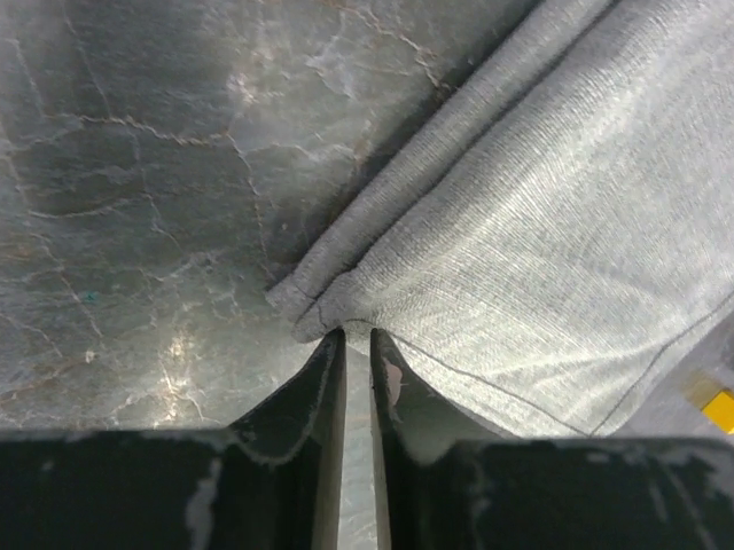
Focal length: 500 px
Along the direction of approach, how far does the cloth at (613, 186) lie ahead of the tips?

Approximately 50 mm.

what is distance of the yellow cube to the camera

It's about 410 mm away.

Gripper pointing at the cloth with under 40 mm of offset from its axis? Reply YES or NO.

NO

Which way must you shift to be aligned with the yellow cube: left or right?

Right for the yellow cube.

